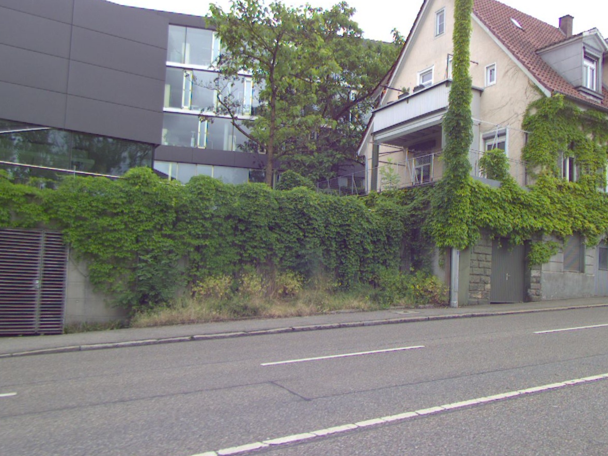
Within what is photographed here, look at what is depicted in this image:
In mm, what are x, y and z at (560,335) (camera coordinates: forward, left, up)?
(9041, -4611, -1852)

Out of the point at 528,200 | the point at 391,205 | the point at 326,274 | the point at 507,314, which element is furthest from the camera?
the point at 528,200

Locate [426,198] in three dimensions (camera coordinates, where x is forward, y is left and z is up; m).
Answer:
(15.21, -3.67, 0.86)

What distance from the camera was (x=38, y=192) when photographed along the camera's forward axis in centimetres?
1100

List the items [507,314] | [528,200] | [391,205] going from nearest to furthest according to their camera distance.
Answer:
1. [507,314]
2. [391,205]
3. [528,200]

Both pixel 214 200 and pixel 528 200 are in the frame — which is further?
pixel 528 200

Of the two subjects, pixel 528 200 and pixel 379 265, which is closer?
pixel 379 265

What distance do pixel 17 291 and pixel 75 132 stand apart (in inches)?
284

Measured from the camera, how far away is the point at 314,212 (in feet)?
46.8

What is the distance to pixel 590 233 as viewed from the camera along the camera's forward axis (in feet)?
62.3

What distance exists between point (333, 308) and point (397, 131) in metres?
12.5

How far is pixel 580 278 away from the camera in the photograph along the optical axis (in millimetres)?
18629

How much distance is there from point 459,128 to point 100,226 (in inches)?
395

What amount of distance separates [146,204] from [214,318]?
10.00 ft

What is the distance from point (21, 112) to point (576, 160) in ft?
61.8

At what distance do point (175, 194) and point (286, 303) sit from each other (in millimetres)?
3682

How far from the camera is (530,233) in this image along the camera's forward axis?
17.3m

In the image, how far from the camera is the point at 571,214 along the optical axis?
18349 millimetres

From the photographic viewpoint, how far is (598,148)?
1940 centimetres

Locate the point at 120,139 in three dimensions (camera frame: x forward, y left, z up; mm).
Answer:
(17235, 6170, 2855)

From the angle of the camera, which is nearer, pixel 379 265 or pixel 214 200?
pixel 214 200

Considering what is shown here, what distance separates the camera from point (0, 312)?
10558mm

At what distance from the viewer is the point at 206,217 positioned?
12651 millimetres
